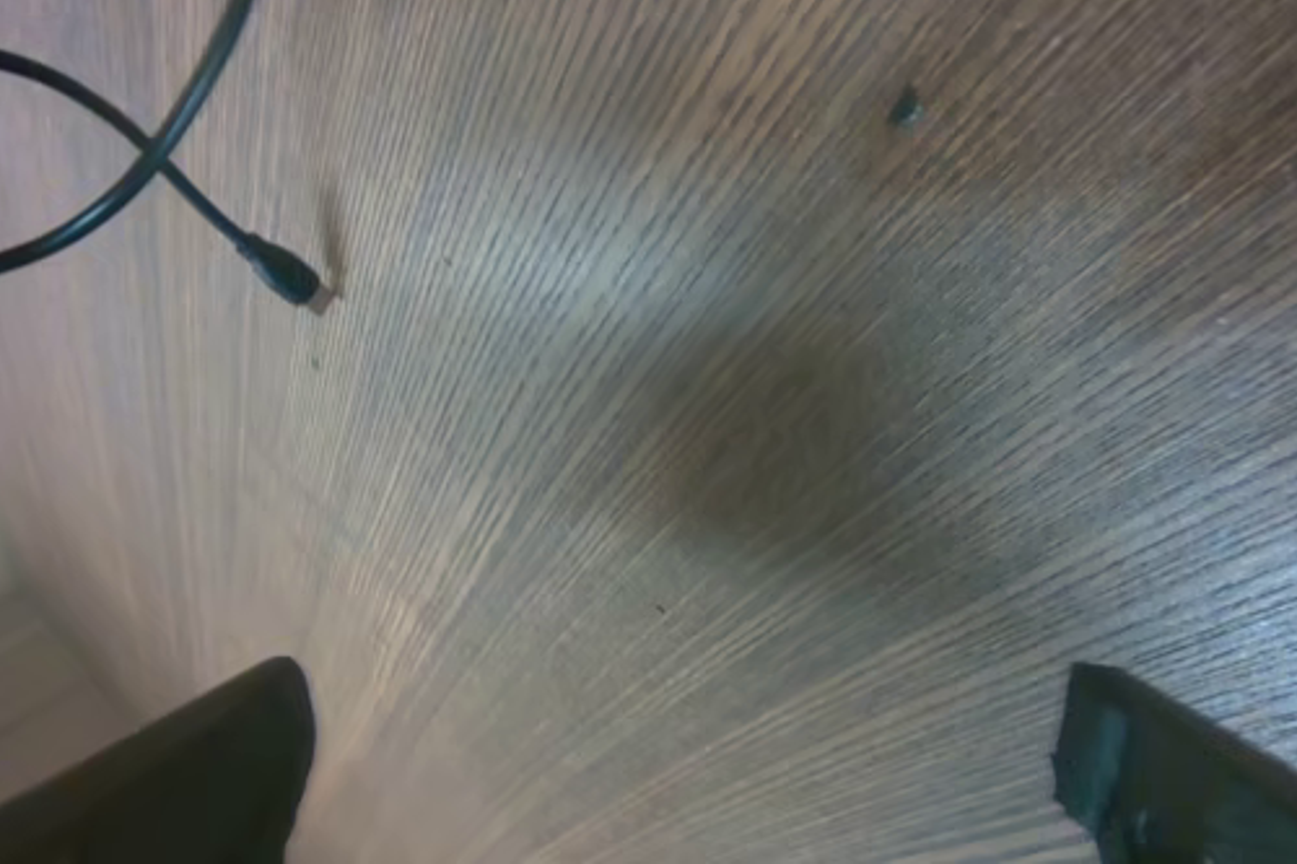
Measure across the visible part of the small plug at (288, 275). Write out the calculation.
Actual span ≈ 3.1 cm
Endpoints: (243, 239), (326, 306)
Span in the image = √((326 − 243)² + (306 − 239)²) = 107 px
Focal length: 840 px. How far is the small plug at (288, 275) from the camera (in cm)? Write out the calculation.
Distance from the camera = focal length × actual span ÷ span in the image = 840 × 3.1 ÷ 107 = 24.3 cm
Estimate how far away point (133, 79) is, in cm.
23.4
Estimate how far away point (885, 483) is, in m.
0.149
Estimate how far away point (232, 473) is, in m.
0.330
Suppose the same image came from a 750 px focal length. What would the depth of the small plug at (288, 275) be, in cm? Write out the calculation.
Distance from the camera = focal length × actual span ÷ span in the image = 750 × 3.1 ÷ 107 = 21.7 cm
